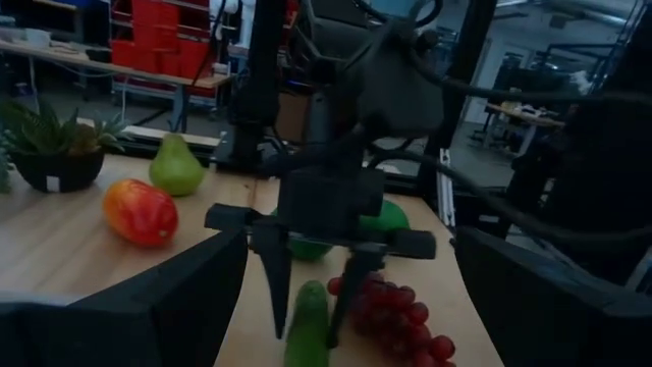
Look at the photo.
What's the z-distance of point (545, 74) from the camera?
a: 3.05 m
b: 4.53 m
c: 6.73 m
b
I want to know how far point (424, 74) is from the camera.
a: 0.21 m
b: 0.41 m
a
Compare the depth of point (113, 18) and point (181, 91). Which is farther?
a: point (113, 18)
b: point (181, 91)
a
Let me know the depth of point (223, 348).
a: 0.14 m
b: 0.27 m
b
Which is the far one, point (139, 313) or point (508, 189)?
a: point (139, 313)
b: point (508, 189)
b
